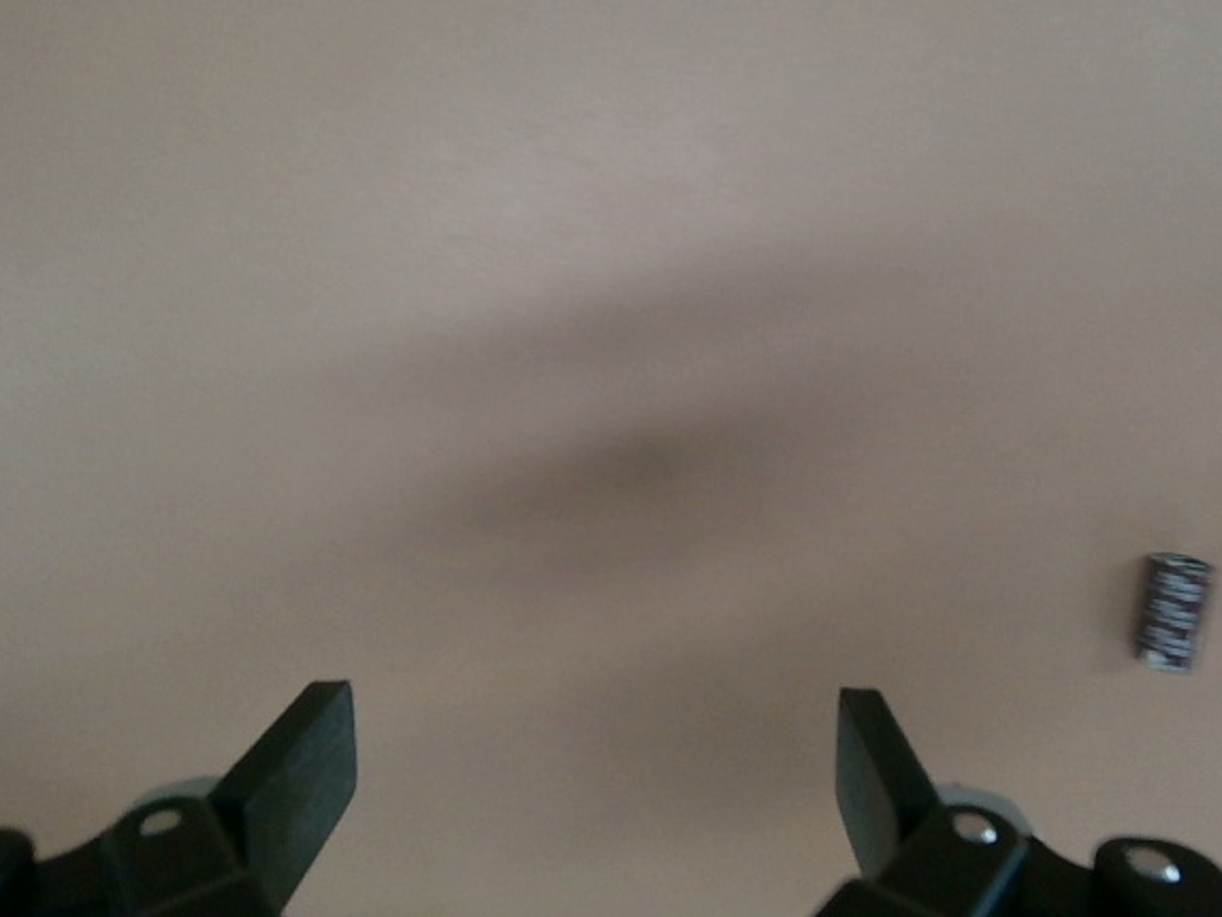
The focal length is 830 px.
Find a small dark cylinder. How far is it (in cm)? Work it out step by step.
Pixel: (1176, 615)
Endpoints: (1162, 671), (1180, 555)
Span in pixels = √((1180 − 1162)² + (671 − 555)²) = 117 px
Actual span ≈ 6.6 cm
Distance = focal length × actual span ÷ span in pixels = 830 × 6.6 ÷ 117 = 46.8 cm
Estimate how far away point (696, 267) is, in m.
0.42
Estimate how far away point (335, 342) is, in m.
0.42
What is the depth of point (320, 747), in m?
0.14
